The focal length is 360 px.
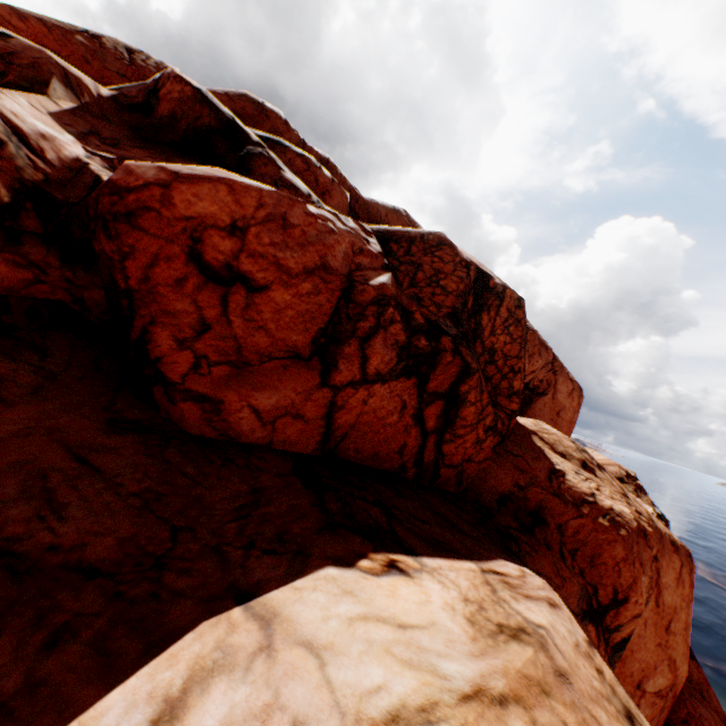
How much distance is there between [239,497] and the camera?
6113 millimetres

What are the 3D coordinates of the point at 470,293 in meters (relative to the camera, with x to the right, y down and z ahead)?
(3.59, -2.34, 12.16)

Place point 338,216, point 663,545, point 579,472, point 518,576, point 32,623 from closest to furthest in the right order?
point 32,623, point 518,576, point 338,216, point 579,472, point 663,545

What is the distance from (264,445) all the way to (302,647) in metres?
4.90

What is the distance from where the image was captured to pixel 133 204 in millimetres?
7039

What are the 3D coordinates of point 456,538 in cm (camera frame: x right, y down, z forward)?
(164, 308, 637)

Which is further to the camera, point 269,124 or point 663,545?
point 269,124

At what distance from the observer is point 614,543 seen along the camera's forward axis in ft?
39.6

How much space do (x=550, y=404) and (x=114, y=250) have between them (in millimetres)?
31228

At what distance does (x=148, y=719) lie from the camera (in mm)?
2770

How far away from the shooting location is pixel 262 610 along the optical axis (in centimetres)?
389

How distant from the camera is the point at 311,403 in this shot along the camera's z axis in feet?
27.9

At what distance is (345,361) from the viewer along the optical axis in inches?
354

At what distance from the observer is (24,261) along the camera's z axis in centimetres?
742

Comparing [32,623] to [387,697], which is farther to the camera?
[32,623]

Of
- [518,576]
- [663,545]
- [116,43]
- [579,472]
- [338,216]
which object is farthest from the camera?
[116,43]

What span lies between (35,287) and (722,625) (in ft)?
225

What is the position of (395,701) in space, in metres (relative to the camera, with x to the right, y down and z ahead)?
(0.28, 2.90, 3.11)

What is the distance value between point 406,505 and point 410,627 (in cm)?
358

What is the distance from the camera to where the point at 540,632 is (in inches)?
168

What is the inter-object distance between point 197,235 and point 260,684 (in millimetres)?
7378

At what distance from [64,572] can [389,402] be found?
7.06 m

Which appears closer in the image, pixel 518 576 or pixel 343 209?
pixel 518 576
